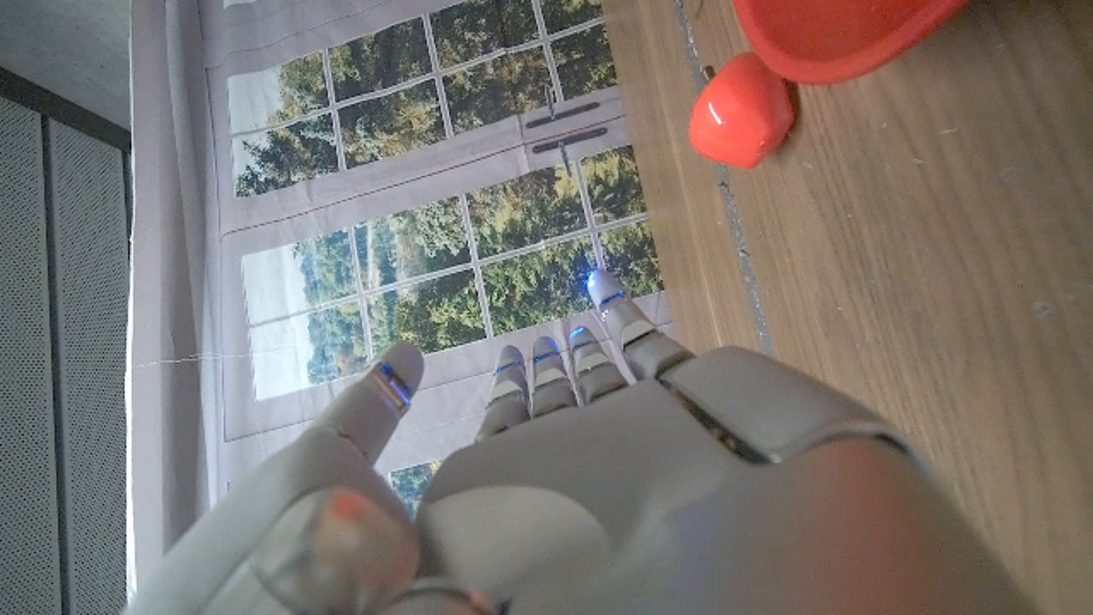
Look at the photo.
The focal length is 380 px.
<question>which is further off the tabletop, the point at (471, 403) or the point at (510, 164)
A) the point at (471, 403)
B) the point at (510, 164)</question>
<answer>A</answer>
